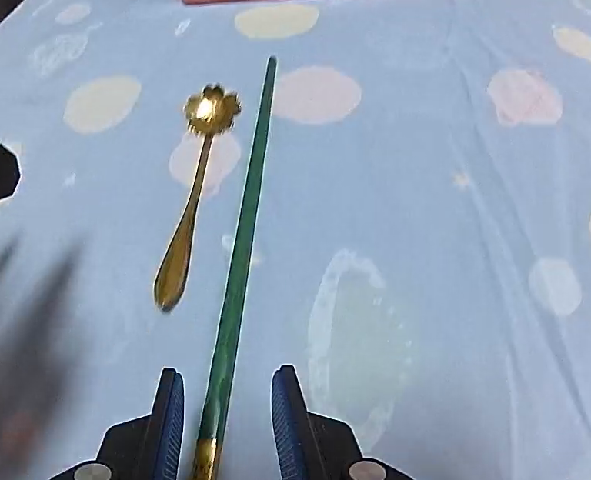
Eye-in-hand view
Need depth of the spot at pixel (588, 25) from the camera. Answer: The camera is 258 mm from the spot at pixel (588, 25).
what is distance between the spot at pixel (37, 25) and the spot at pixel (516, 212) Answer: Somewhere around 382 mm.
The spot at pixel (516, 212) or the spot at pixel (562, 339), which one's closer? Answer: Pretty sure it's the spot at pixel (562, 339).
Determine whether the spot at pixel (23, 89) is located at a distance greater than 100 mm from the camera. (Y/N) Answer: Y
